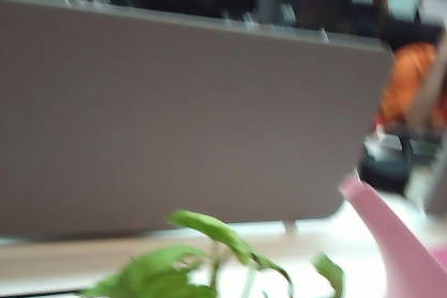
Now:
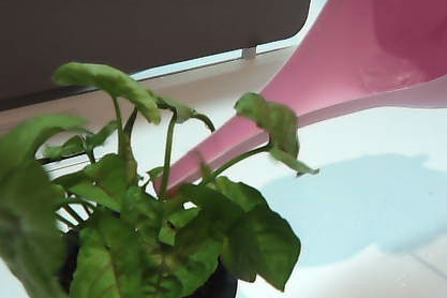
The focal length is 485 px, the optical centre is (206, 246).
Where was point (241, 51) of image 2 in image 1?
[283, 224]
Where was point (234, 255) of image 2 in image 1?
out of view
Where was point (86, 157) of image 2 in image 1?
hidden
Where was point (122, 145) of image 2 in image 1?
[212, 279]
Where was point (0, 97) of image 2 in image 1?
[76, 230]
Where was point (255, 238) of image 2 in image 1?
out of view
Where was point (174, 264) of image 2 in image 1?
out of view
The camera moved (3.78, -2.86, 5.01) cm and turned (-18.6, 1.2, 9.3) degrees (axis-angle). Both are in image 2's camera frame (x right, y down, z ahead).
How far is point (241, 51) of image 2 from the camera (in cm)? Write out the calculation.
Match in image 1: (283, 224)
Lens distortion: small
With the camera's turn undone = (283, 224) rotated by (18.6, -1.2, -9.3) degrees = (260, 46)
Disparity in x = 260 - 241 = 19 px
Pixels from centre = 260 - 206 = 54 px
Depth = (focal length * move right - pixels from centre * move ahead) / disparity = (485 * 3.78 - 54 * 5.01) / 19 = (1833.3 - 270.54) / 19 = 1562.76 / 19 = 82.3 cm
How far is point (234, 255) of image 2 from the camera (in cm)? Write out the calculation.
Match in image 1: out of view, so can't triangulate
Depth by eye ~ 26.0 cm
